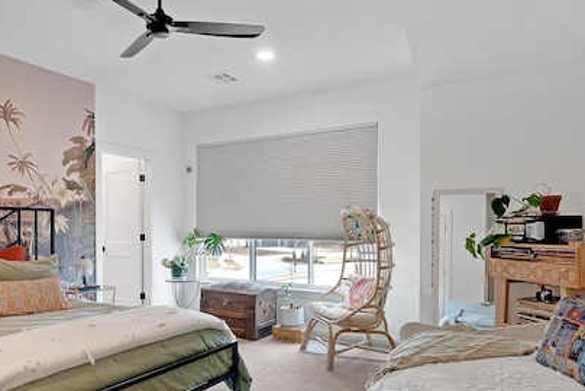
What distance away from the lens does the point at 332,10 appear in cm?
333

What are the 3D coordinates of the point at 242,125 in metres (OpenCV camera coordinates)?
(-0.63, -0.85, 5.71)

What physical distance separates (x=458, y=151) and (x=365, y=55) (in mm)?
1159

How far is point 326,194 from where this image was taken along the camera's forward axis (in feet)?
17.1

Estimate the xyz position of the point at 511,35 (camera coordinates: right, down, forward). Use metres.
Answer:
(1.57, -1.14, 3.62)

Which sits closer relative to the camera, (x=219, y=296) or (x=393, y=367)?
(x=393, y=367)

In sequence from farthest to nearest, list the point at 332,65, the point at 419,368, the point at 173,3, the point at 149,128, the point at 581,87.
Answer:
the point at 149,128
the point at 332,65
the point at 581,87
the point at 173,3
the point at 419,368

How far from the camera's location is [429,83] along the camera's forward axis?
169 inches

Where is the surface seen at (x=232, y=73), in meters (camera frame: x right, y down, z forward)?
(-0.60, -1.19, 4.58)

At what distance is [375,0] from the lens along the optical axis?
10.5 ft

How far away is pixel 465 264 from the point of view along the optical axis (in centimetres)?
406

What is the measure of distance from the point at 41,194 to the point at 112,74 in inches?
53.6

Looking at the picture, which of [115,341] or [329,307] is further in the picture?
[329,307]

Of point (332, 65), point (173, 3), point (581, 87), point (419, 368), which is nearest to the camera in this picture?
point (419, 368)

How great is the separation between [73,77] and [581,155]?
451cm

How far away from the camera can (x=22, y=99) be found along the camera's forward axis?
158 inches

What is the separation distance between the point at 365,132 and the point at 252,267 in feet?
6.97

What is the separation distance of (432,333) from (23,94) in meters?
3.91

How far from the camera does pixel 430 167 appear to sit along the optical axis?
170 inches

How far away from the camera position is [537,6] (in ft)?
10.9

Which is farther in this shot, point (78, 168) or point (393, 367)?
point (78, 168)

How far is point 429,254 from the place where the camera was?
170 inches

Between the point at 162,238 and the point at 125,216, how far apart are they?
55 centimetres
